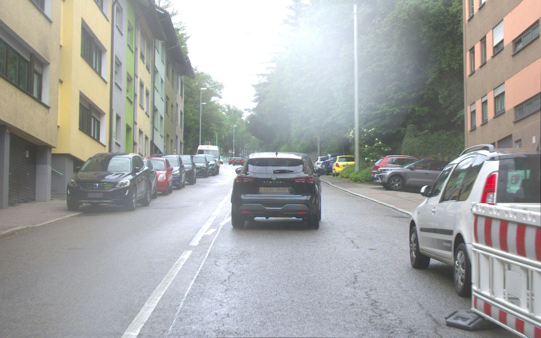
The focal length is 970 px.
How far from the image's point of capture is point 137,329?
8.51 meters

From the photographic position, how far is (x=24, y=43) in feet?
90.9

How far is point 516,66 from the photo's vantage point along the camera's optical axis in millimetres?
39639

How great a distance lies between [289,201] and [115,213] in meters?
8.75

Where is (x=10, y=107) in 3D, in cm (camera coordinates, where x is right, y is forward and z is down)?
(-676, 2526, -152)

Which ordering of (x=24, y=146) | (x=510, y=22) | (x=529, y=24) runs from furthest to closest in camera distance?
(x=510, y=22) > (x=529, y=24) > (x=24, y=146)

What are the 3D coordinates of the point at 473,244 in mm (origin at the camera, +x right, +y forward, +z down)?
(2167, 10217, 827)

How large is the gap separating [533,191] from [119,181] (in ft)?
67.4

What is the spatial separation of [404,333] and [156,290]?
11.3 feet

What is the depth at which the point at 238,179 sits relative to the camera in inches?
749

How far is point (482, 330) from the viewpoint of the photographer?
8.30m

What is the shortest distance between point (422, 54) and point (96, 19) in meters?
24.0

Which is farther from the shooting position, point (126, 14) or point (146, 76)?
point (146, 76)

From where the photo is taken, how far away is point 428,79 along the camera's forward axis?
5751cm

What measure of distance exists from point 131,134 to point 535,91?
20225mm

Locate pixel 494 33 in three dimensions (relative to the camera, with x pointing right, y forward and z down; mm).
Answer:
(10207, 43588, -5935)

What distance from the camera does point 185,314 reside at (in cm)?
930

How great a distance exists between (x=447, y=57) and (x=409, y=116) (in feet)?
14.5

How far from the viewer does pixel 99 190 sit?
26635 mm

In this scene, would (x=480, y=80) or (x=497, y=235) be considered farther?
(x=480, y=80)

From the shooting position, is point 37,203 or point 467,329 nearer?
point 467,329

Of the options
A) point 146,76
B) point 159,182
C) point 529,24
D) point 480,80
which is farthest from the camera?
point 146,76

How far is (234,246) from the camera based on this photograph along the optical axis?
16078 millimetres
